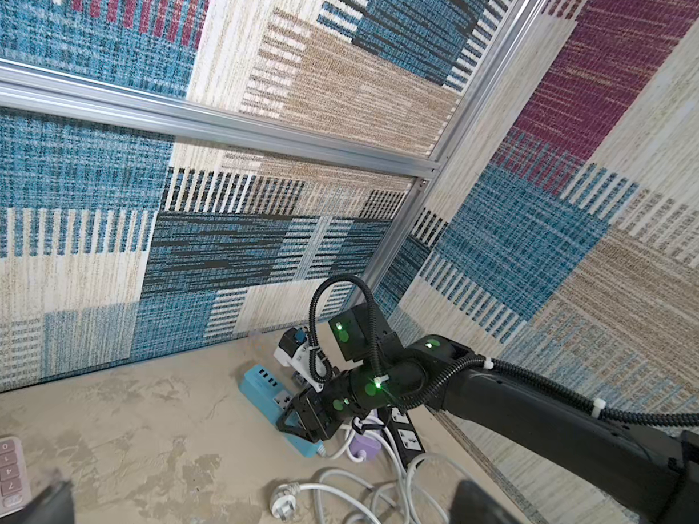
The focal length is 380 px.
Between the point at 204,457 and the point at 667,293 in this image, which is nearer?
the point at 204,457

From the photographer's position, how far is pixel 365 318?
511 mm

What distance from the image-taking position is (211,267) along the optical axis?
0.569 m

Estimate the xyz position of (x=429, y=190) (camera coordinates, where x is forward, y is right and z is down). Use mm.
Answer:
(871, 156, -138)

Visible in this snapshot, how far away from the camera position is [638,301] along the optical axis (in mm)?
684

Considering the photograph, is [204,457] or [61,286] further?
[204,457]

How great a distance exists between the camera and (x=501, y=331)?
31.59 inches

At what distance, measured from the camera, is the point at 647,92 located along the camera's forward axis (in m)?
0.672

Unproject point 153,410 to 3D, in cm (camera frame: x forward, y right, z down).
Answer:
(50.0, -28.2, 20.2)

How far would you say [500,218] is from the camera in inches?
31.40

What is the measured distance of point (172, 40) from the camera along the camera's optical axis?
0.354 meters

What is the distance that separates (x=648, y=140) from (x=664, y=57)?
10.4 cm

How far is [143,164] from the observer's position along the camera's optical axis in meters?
0.404

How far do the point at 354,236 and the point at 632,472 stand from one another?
539 mm

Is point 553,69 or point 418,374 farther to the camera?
point 553,69

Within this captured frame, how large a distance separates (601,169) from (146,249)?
700mm

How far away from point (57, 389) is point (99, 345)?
0.075 metres
